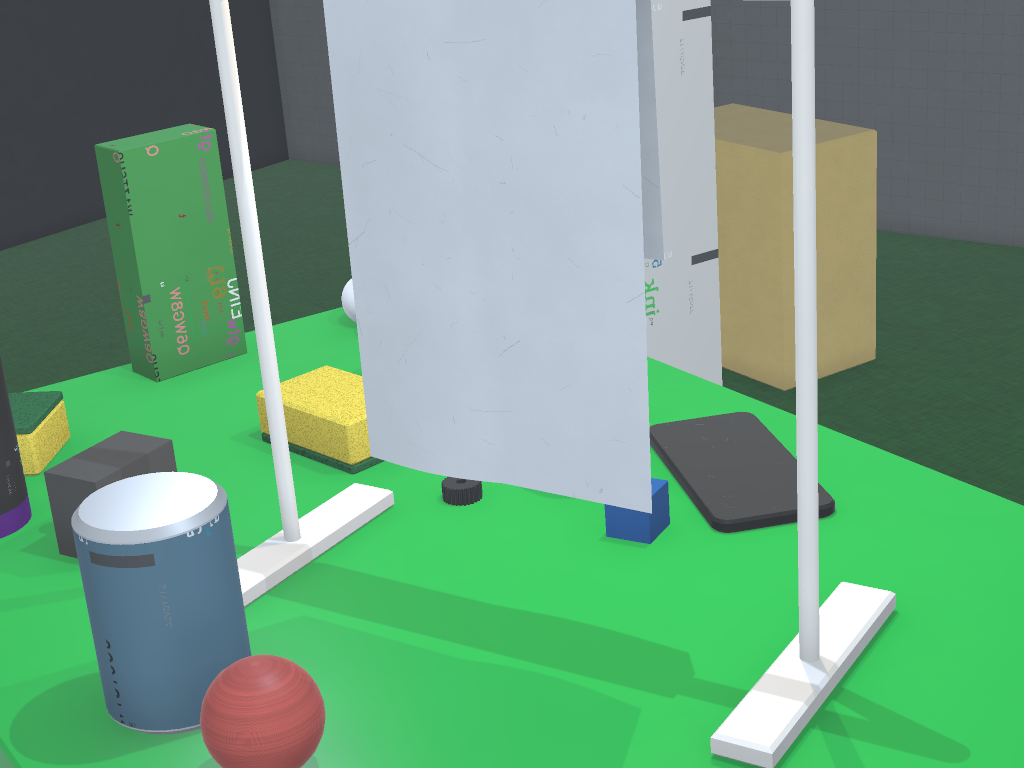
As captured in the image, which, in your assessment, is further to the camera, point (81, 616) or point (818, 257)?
point (818, 257)

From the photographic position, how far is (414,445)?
2.806ft

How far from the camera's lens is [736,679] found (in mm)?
796

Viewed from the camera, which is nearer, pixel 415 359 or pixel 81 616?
pixel 415 359

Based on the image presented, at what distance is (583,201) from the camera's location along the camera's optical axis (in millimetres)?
754

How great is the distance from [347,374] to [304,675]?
41.9 centimetres

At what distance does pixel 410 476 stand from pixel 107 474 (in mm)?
198

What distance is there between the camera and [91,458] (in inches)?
38.53

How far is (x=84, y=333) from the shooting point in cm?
401.1

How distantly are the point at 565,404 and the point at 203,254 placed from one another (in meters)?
0.54

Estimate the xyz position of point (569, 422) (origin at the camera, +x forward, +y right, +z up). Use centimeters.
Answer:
(79.9, 2.8, -1.9)

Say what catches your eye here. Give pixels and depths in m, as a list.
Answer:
- ball [262,714]: 0.716 m
- gear [461,491]: 1.003 m

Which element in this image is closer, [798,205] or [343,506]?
[798,205]

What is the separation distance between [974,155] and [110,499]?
142.85 inches

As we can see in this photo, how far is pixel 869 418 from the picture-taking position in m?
3.15

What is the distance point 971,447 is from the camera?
298.6cm

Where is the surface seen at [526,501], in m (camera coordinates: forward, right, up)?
(1.004, 0.009, -0.073)

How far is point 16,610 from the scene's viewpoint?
920 millimetres
